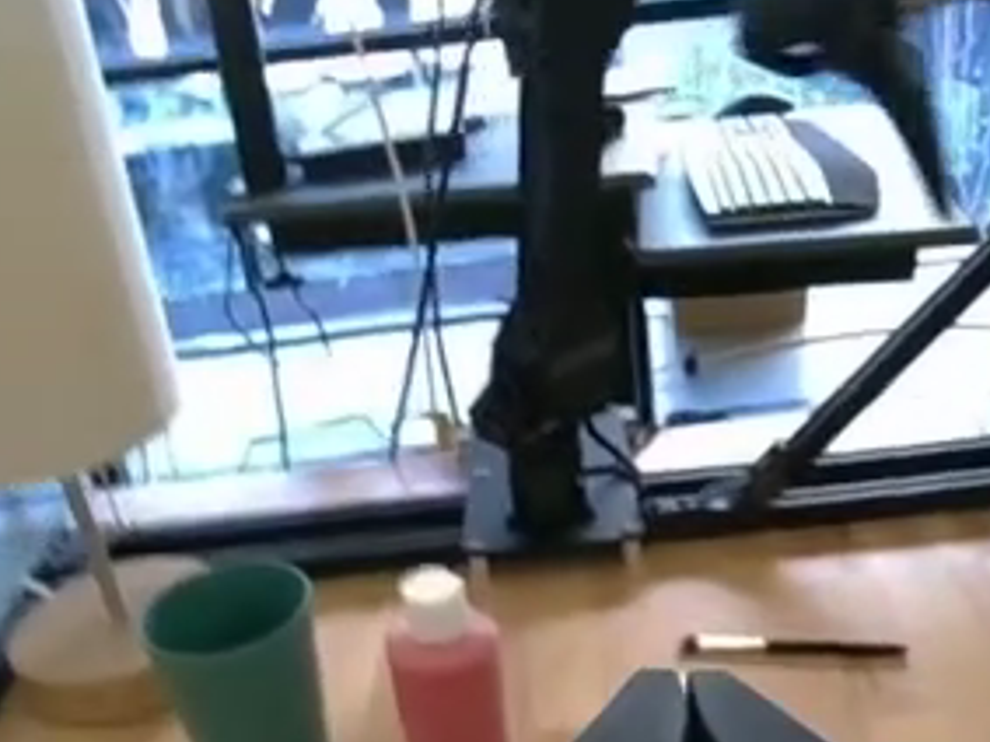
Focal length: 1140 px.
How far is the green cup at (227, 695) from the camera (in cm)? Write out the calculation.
Real size ~ 7.1 cm
Edge pixels: (173, 702), (319, 684)
Size in the image = sqrt((319 - 173)**2 + (702 - 684)**2) = 147 px
Depth = focal length * real size / size in the image = 1140 * 7.1 / 147 = 55.1 cm
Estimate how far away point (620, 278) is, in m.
0.718
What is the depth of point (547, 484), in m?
0.781
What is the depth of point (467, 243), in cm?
119.0
